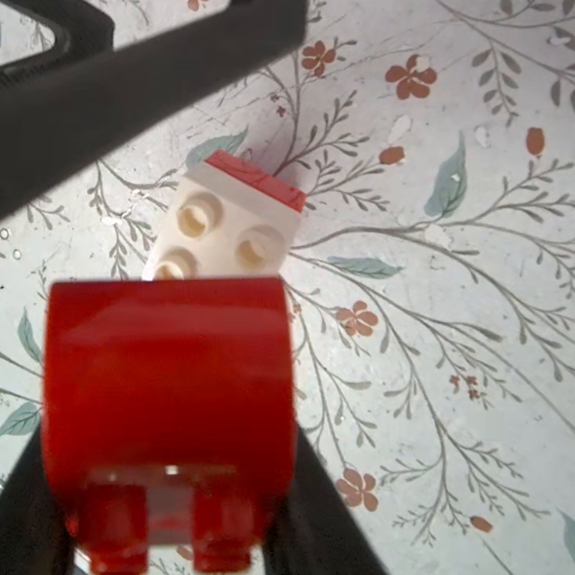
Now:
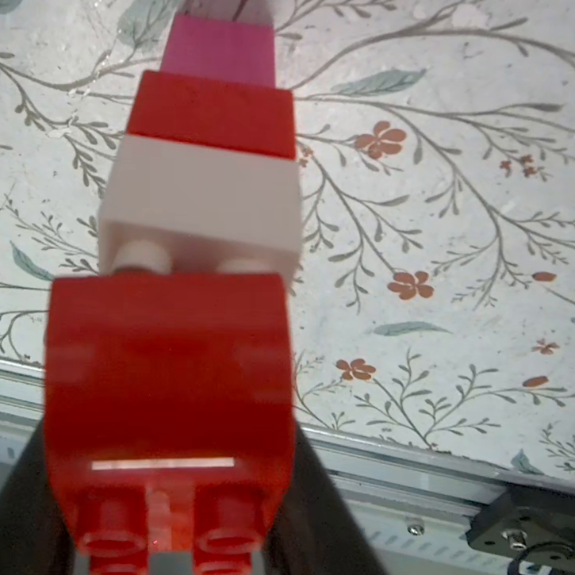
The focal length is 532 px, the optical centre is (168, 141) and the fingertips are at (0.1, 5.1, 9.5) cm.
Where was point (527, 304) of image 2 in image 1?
[464, 556]
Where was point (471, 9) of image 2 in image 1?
[439, 230]
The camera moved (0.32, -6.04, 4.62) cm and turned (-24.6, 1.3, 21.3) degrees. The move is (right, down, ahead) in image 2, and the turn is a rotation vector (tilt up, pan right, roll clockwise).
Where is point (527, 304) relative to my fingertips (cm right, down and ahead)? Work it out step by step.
Match in image 1: (464, 556)
Lens distortion: small, but non-square pixels can throw off triangulation
Estimated depth ≈ 22.1 cm
Right of the camera ≈ 14.9 cm
Down from the camera ≈ 6.4 cm
Offset = (right, down, depth) − fingertips = (14.9, 6.4, 22.1) − (0.1, 5.1, 9.5) = (14.8, 1.3, 12.6) cm
Between the fingers? no
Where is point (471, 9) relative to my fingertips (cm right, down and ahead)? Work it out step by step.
Match in image 1: (439, 230)
Lens distortion: small, but non-square pixels can throw off triangulation
Estimated depth ≈ 15.5 cm
Right of the camera ≈ 8.8 cm
Down from the camera ≈ -3.6 cm
Offset = (right, down, depth) − fingertips = (8.8, -3.6, 15.5) − (0.1, 5.1, 9.5) = (8.7, -8.7, 6.0) cm
Between the fingers? no
